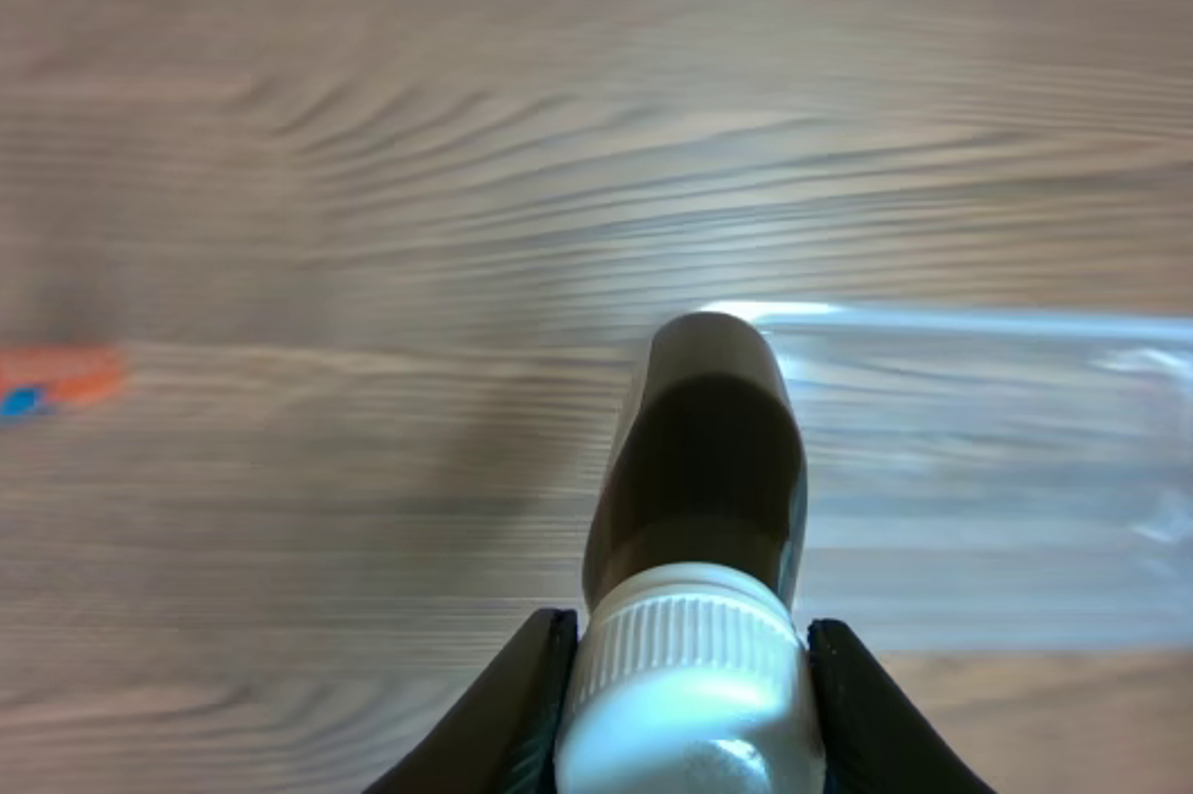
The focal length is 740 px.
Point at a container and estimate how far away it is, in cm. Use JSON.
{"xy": [1106, 481], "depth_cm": 40.2}
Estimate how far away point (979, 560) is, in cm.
39.6
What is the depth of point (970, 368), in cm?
38.5
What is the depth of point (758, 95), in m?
0.358
